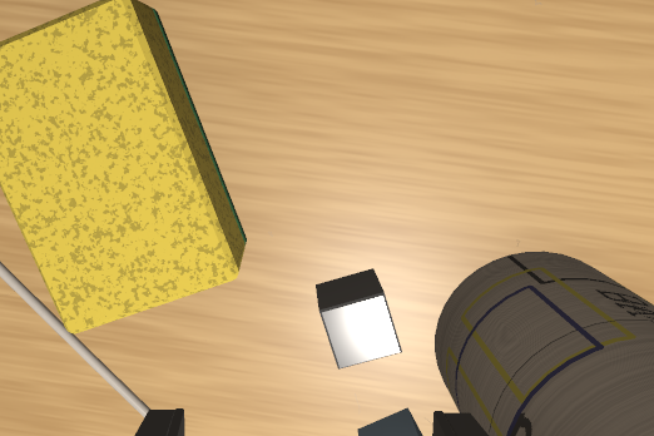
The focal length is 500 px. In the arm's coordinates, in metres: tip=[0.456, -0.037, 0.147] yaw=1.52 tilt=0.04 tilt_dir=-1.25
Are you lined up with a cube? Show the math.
Cube: at (357, 318)
Spot straight below the gripper: (300, 310)
Error right in the image ≈ 0.020 m
Error up in the image ≈ 0.009 m
Image right, in the arm's axes = (cos(yaw), sin(yaw)) = (cos(1.52), sin(1.52)) = (0.051, 0.999)
Image up, in the arm's axes = (-sin(yaw), cos(yaw)) = (-0.999, 0.051)
Move = error right * image right + error up * image up = 0.020 * (0.051, 0.999) + 0.009 * (-0.999, 0.051) = (-0.008, 0.020) m
Goal = tip + move = (0.456, -0.037) + (-0.008, 0.020) = (0.448, -0.017) m
Distance to move = sqrt((-0.008)^2 + 0.020^2) = 0.022 m
Lined up (within 0.02 m)? 0.022 >= 0.02, so no
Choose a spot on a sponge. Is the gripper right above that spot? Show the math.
Sponge: at (103, 162)
Spot straight below the gripper: (300, 310)
Error right in the image ≈ -0.064 m
Error up in the image ≈ 0.067 m
Image right, in the arm's axes = (cos(yaw), sin(yaw)) = (cos(1.52), sin(1.52)) = (0.051, 0.999)
Image up, in the arm's axes = (-sin(yaw), cos(yaw)) = (-0.999, 0.051)
Move = error right * image right + error up * image up = -0.064 * (0.051, 0.999) + 0.067 * (-0.999, 0.051) = (-0.070, -0.061) m
Goal = tip + move = (0.456, -0.037) + (-0.070, -0.061) = (0.386, -0.098) m
Distance to move = sqrt((-0.070)^2 + (-0.061)^2) = 0.093 m
Lined up (within 0.02 m)? 0.093 >= 0.02, so no
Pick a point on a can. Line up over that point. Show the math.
Can: at (554, 360)
Spot straight below the gripper: (300, 310)
Error right in the image ≈ 0.065 m
Error up in the image ≈ 0.019 m, after correcting for the viewing angle (in raw pixels, the point is below the landing spot)
Image right, in the arm's axes = (cos(yaw), sin(yaw)) = (cos(1.52), sin(1.52)) = (0.051, 0.999)
Image up, in the arm's axes = (-sin(yaw), cos(yaw)) = (-0.999, 0.051)
Move = error right * image right + error up * image up = 0.065 * (0.051, 0.999) + 0.019 * (-0.999, 0.051) = (-0.016, 0.066) m
Goal = tip + move = (0.456, -0.037) + (-0.016, 0.066) = (0.440, 0.029) m
Distance to move = sqrt((-0.016)^2 + 0.066^2) = 0.068 m
Lined up to begin with (within 0.02 m)? 0.068 >= 0.02, so no
